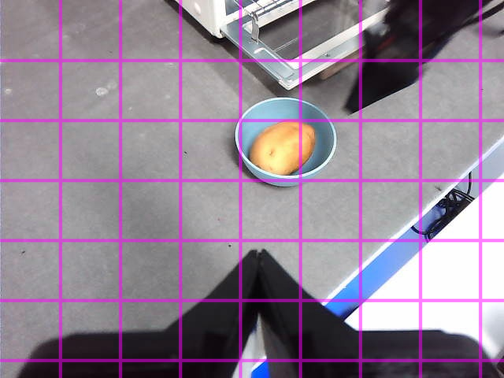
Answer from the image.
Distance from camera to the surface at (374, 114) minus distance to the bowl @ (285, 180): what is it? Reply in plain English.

My estimate is 10.2 cm.

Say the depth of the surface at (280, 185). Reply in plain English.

I'd say 43.5 cm.

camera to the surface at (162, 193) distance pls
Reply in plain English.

Estimated at 44.8 cm.

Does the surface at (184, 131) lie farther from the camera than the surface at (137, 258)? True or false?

True.

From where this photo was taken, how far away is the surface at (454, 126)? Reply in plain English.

It's roughly 50.5 cm from the lens.

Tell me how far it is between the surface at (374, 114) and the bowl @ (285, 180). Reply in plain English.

Estimated: 19.6 cm.

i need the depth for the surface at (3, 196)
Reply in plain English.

44.3 cm from the camera.

